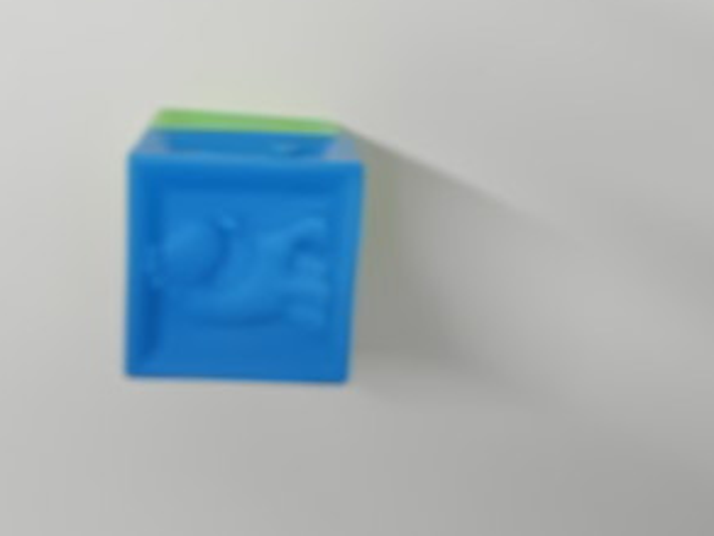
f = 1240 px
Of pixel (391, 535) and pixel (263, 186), pixel (263, 186) is higher.
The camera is 382 mm above the table.
